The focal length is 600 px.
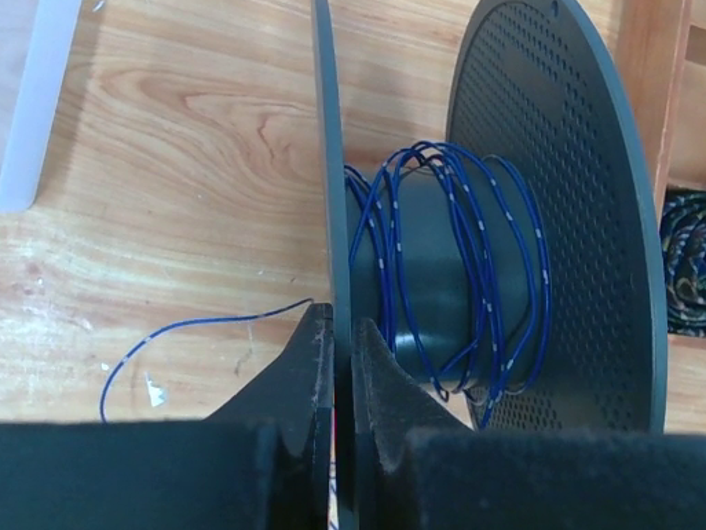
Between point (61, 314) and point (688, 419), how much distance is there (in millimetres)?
387

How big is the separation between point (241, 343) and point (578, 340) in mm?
198

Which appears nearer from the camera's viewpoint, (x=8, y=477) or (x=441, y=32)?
(x=8, y=477)

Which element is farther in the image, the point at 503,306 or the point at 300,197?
the point at 300,197

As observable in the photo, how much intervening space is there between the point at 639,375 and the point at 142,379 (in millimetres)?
242

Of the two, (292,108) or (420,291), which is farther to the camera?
(292,108)

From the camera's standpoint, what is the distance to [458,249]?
0.18 metres

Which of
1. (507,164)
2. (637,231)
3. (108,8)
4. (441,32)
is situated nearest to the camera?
(637,231)

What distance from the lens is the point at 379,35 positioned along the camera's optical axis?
317 millimetres

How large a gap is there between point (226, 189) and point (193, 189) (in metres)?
0.02

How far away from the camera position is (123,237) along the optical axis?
0.955ft

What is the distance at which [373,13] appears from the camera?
31.5cm

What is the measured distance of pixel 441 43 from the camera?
12.86 inches

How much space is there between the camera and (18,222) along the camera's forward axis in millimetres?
278

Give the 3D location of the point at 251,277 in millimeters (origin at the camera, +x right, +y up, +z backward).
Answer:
(-53, -6, -309)

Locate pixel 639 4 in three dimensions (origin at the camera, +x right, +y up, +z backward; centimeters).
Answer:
(16.6, 15.1, -34.1)

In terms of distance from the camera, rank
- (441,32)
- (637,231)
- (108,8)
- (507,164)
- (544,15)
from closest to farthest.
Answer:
(637,231)
(544,15)
(507,164)
(108,8)
(441,32)

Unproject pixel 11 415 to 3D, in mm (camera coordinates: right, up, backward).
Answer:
(-165, -72, -284)

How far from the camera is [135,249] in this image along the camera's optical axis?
29.3 centimetres

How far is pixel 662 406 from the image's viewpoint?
123mm

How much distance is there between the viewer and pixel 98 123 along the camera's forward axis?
284 mm

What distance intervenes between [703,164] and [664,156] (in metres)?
0.09

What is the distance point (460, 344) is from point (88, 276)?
7.77 inches
